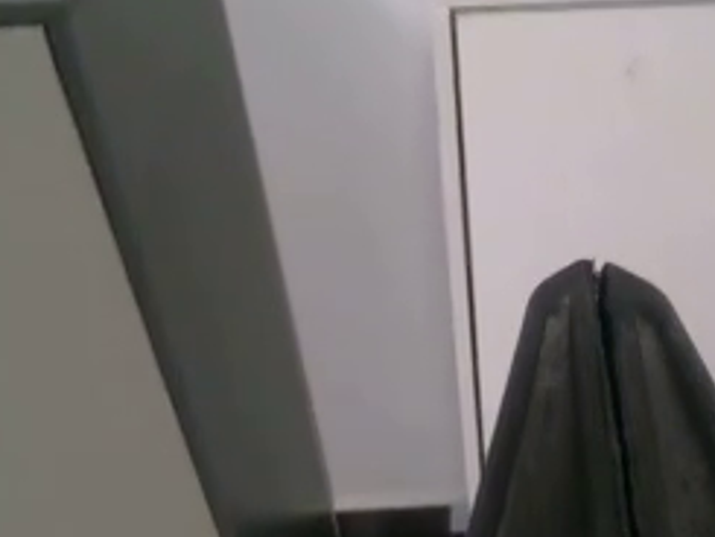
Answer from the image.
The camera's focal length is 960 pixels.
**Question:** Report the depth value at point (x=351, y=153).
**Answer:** Maybe 0.868 meters.

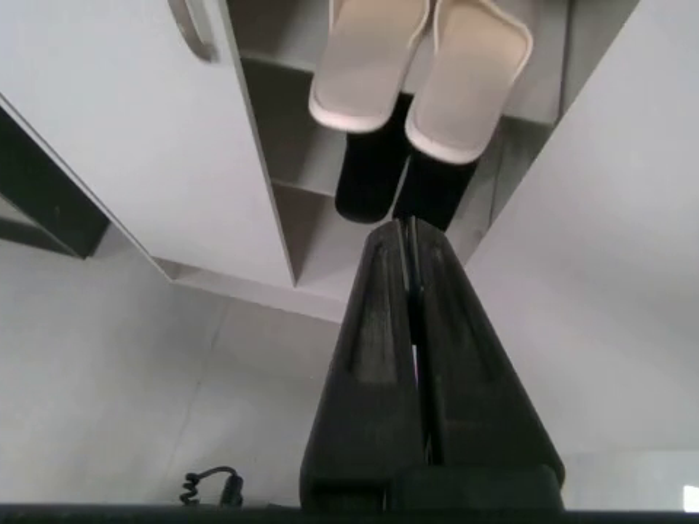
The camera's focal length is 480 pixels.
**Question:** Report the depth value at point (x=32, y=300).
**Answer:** Maybe 1.018 meters.

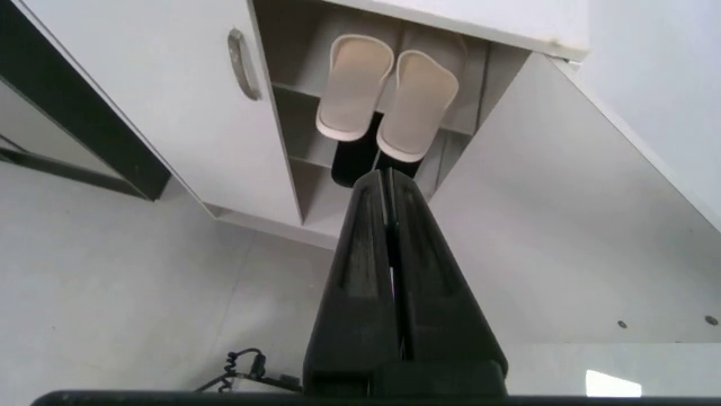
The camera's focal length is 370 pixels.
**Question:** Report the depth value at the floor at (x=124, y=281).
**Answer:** Maybe 1.052 meters.

